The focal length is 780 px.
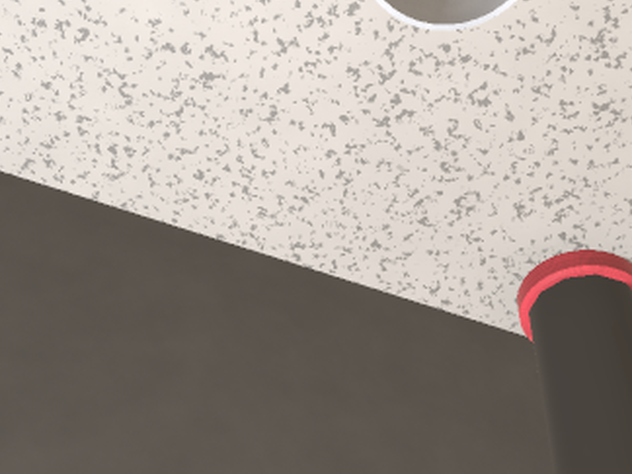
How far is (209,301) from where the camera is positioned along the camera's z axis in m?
0.808

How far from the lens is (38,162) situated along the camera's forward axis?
55.1 cm

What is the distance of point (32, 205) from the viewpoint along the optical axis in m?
0.830

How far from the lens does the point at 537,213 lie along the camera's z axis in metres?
0.534

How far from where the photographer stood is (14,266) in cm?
76.1
